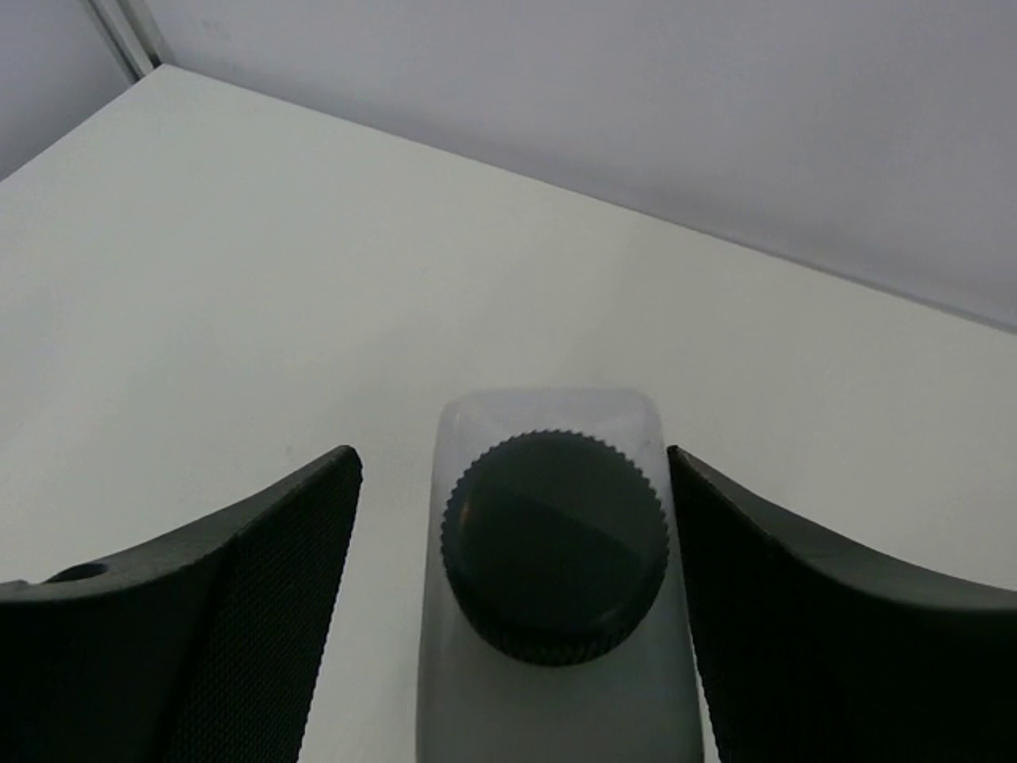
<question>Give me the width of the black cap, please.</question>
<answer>~34 mm.</answer>
